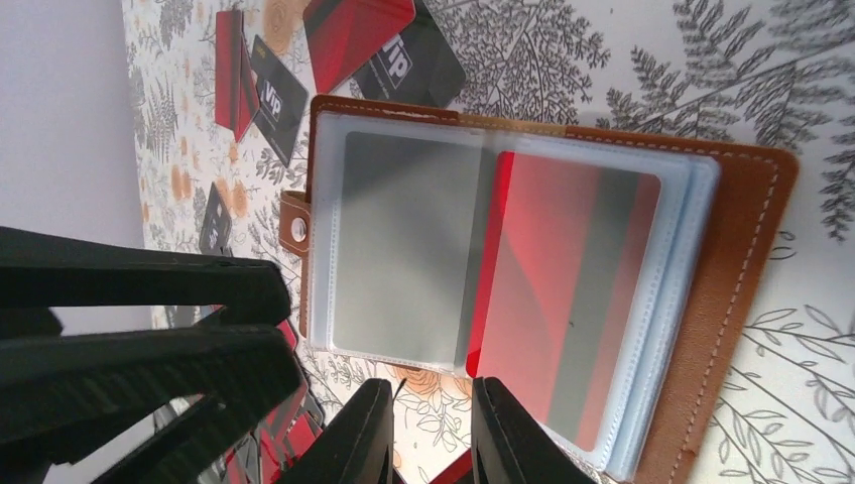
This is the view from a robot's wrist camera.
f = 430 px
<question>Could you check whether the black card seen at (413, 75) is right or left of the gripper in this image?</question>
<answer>left</answer>
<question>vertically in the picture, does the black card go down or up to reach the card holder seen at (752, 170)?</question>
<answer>down</answer>
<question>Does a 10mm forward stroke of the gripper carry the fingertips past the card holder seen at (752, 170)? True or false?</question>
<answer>false</answer>
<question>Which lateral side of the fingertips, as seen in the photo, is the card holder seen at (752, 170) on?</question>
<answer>right</answer>
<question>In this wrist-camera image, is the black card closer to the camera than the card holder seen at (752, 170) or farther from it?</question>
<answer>farther</answer>
